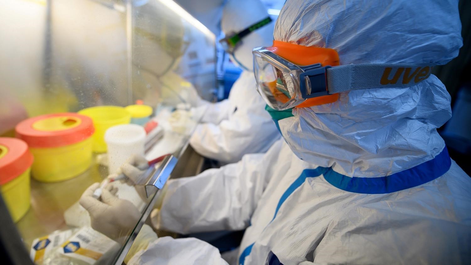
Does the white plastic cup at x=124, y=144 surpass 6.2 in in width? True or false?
false
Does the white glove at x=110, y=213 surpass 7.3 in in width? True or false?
false
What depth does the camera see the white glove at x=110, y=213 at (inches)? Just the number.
21.0
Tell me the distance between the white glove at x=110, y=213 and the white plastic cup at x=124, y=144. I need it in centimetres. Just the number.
15.6
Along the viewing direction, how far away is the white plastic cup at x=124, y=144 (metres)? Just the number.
0.613
